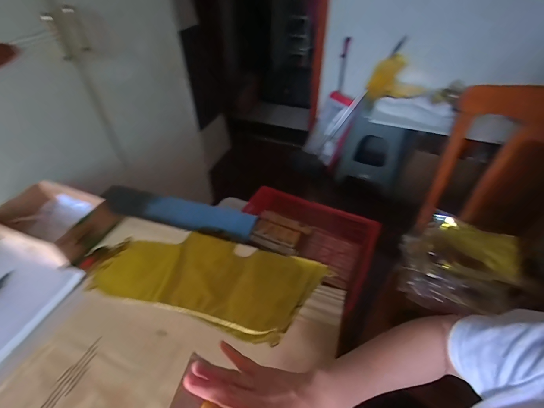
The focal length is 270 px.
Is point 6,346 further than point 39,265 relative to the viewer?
No

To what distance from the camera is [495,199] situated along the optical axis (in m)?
0.975

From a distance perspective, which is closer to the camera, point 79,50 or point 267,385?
point 267,385

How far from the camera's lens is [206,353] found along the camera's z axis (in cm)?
40.3

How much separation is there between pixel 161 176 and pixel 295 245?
1045mm

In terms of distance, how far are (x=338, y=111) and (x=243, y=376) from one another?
1.823 meters

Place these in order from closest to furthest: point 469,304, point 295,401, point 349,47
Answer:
point 295,401 < point 469,304 < point 349,47

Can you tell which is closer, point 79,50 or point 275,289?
point 275,289

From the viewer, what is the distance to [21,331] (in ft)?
1.495

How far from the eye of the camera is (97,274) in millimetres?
493

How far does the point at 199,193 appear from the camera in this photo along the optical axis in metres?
1.785

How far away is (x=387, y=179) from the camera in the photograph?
5.914ft

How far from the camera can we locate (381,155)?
1.881 meters

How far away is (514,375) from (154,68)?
1.725 metres

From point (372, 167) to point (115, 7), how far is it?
1.610 meters

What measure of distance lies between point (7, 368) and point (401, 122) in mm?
1771

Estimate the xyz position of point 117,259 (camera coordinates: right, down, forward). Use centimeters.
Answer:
(-28.9, 10.5, 51.1)

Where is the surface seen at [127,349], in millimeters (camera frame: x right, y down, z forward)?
(-216, 217, 407)

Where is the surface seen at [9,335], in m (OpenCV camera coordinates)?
(-0.428, 0.214, 0.445)

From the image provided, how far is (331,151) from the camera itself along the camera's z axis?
2025mm

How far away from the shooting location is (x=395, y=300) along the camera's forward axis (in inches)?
30.51

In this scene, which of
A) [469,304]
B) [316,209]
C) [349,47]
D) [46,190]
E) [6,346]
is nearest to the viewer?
[6,346]

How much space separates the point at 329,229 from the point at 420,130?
0.870m
